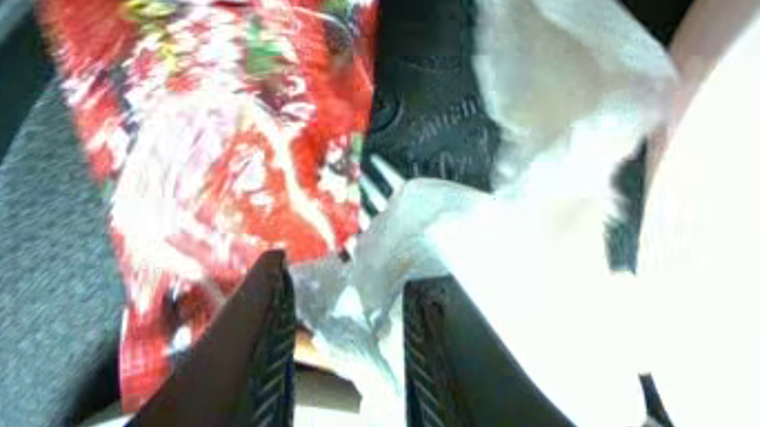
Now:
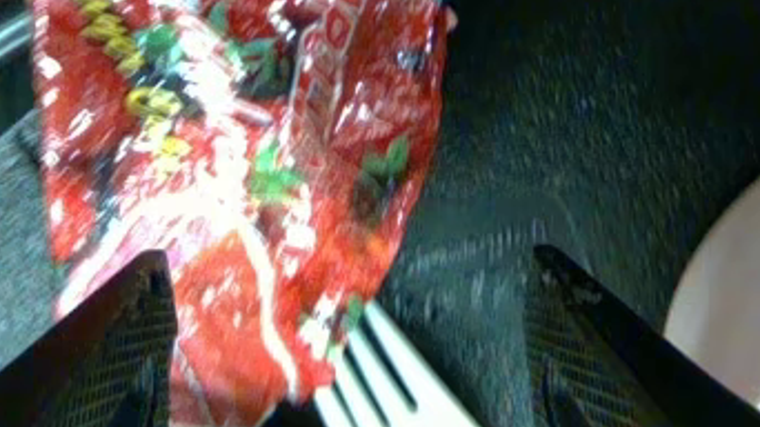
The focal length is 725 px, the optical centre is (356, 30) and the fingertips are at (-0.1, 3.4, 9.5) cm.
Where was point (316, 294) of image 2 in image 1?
[325, 145]
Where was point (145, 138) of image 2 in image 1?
[149, 42]
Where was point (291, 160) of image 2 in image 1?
[272, 30]
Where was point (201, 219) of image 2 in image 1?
[213, 109]
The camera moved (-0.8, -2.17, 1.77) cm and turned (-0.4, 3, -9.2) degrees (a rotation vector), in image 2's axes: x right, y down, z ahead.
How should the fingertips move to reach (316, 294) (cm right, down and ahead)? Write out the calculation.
Same point in image 1: (325, 145)
Lens distortion: small
Without the rotation = (325, 145) rotated by (0.4, -3, 9.2) degrees = (269, 131)
Parallax in y = 131 - 294 = -163 px
Pixels from centre = 131 - 30 = 101 px
Depth = (focal length * move down - pixels from centre * move ahead) / parallax = (725 * (-2.17) - 101 * 1.77) / (-163) = (-1573.25 - 178.77) / (-163) = -1752.02 / (-163) = 10.7 cm
Right of the camera = (x - centre x) * depth / focal length = (316 - 356) * 10.7 / 725 = -0.6 cm
Down from the camera = (y - centre y) * depth / focal length = (294 - 30) * 10.7 / 725 = 3.9 cm
Offset = (right, down, depth) - fingertips = (-0.6, 3.9, 10.7) - (-0.1, 3.4, 9.5) = (-0.5, 0.5, 1.2) cm
Between the fingers? maybe
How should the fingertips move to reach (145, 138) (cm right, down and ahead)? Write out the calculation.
Same point in image 1: (149, 42)
Lens distortion: small
Without the rotation = (149, 42) rotated by (0.4, -3, 9.2) degrees = (109, 0)
Parallax in y = 0 - 138 = -138 px
Pixels from centre = 0 - 30 = -30 px
Depth = (focal length * move down - pixels from centre * move ahead) / parallax = (725 * (-2.17) - (-30) * 1.77) / (-138) = (-1573.25 - (-53.1)) / (-138) = -1520.15 / (-138) = 11.0 cm
Right of the camera = (x - centre x) * depth / focal length = (145 - 356) * 11.0 / 725 = -3.2 cm
Down from the camera = (y - centre y) * depth / focal length = (138 - 30) * 11.0 / 725 = 1.6 cm
Offset = (right, down, depth) - fingertips = (-3.2, 1.6, 11.0) - (-0.1, 3.4, 9.5) = (-3.1, -1.8, 1.5) cm
Between the fingers? no
